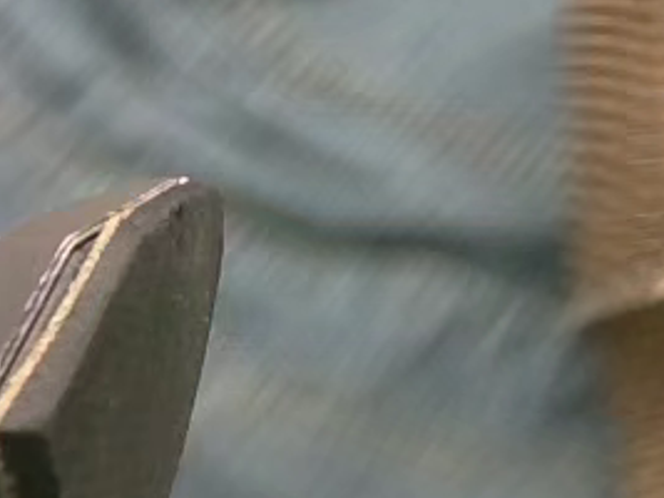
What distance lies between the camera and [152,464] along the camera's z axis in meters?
0.073

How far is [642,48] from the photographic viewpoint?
0.160 m

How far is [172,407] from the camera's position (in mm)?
79

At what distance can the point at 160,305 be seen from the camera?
0.074m

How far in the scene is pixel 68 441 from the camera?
57 mm

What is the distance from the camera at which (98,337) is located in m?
0.061

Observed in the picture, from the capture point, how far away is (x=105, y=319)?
2.45 inches

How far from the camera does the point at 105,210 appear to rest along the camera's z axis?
74 millimetres

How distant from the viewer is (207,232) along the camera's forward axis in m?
0.090
